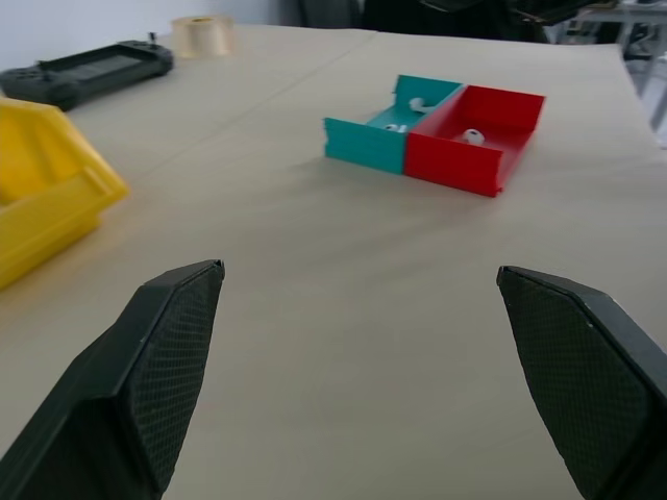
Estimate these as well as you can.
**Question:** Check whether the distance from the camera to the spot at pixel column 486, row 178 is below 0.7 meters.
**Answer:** yes

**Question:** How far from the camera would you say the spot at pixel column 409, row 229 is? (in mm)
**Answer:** 282 millimeters

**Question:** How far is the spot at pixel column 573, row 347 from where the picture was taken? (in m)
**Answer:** 0.072 meters

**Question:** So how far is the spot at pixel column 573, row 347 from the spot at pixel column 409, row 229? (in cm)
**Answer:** 21.3 centimeters

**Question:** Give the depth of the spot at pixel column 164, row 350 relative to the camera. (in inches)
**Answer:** 2.7 inches

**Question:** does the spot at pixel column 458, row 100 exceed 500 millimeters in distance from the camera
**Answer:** no

